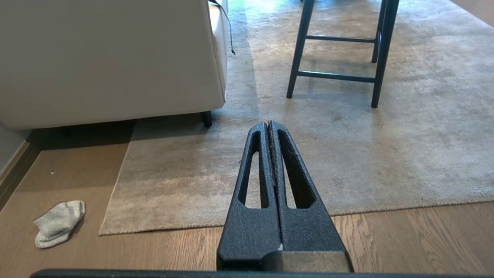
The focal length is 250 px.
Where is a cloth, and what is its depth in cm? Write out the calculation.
Position in the image: (59, 223)
Edges: (49, 209), (69, 237)
Span in pixels = sqrt((69 - 49)^2 + (237 - 209)^2) = 34 px
Physical span: about 11.0 cm
Distance from the camera = focal length * physical span / span in pixels = 250 * 11.0 / 34 = 80.9 cm
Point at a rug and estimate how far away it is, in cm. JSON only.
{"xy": [347, 154], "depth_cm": 92.2}
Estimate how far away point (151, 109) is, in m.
0.91
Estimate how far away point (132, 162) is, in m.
0.98
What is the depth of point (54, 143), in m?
1.09
